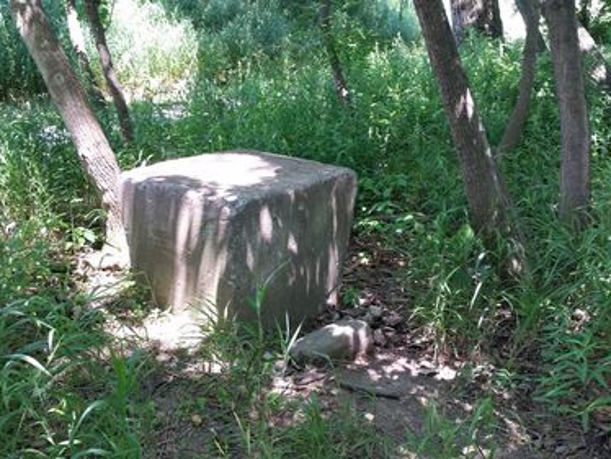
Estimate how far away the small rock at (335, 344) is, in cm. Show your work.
Edge pixels: (288, 350), (372, 338)
True span ≈ 37.6 cm
Apparent span = √((372 − 288)² + (350 − 338)²) = 85 px
Focal length ≈ 790 px
Depth = focal length × true span / apparent span = 790 × 37.6 / 85 = 349.5 cm
